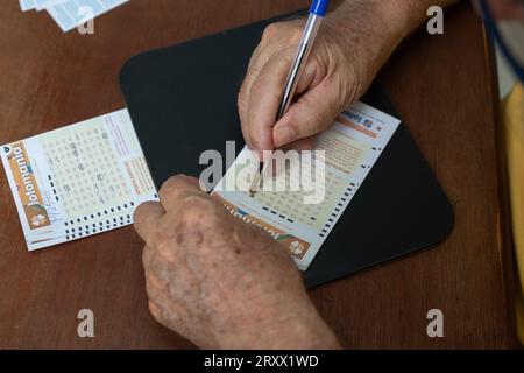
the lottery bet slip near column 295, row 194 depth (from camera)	22.2 in.
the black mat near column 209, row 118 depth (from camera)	23.2 in.
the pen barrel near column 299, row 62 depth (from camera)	21.7 in.
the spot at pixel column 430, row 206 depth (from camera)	22.1 in.
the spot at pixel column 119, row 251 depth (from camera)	21.5 in.
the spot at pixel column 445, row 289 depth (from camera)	21.1 in.
